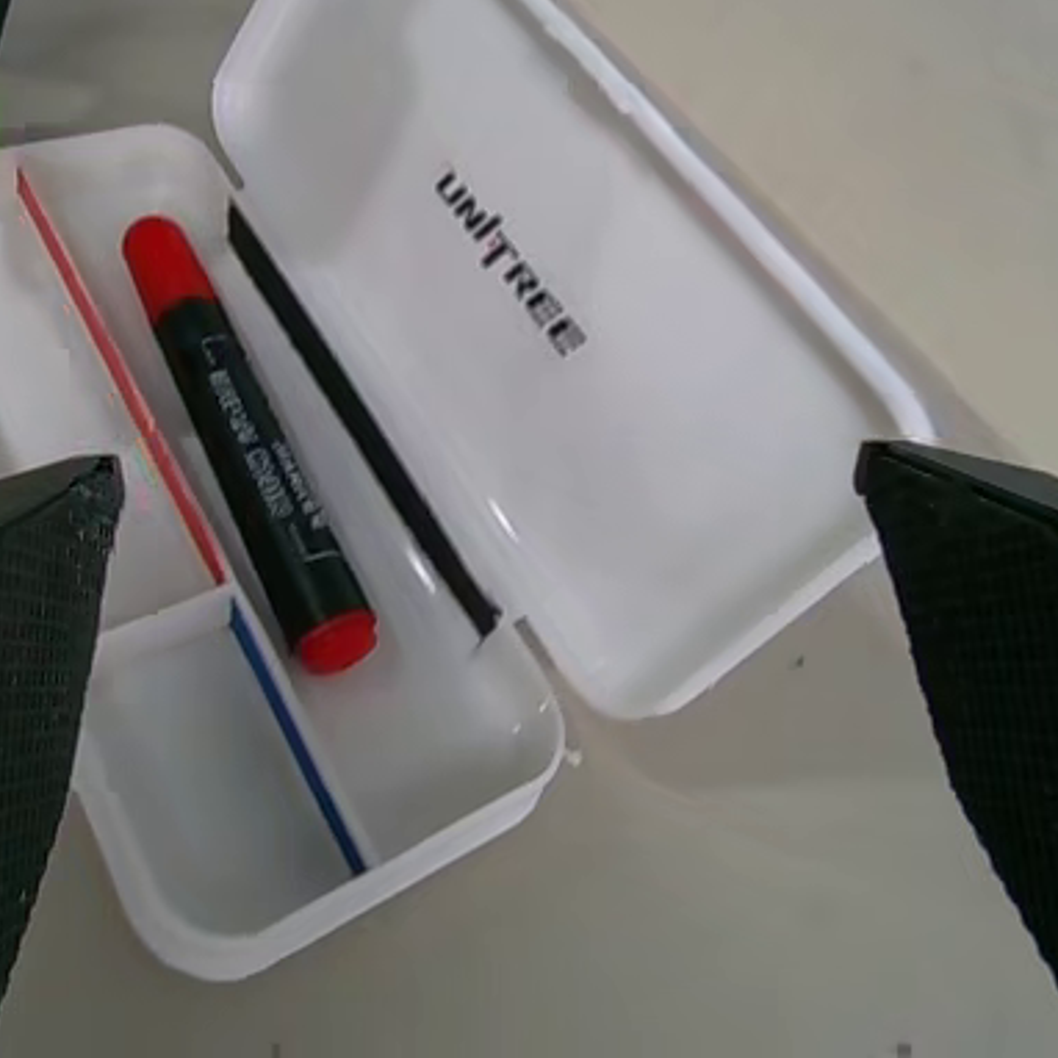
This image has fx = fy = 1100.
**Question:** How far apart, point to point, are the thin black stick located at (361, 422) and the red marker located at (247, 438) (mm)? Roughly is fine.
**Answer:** roughly 32 mm

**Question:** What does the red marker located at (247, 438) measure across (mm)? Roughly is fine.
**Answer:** roughly 18 mm

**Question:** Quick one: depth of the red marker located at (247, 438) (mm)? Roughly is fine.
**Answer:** roughly 242 mm

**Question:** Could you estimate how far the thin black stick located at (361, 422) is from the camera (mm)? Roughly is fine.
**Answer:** roughly 262 mm

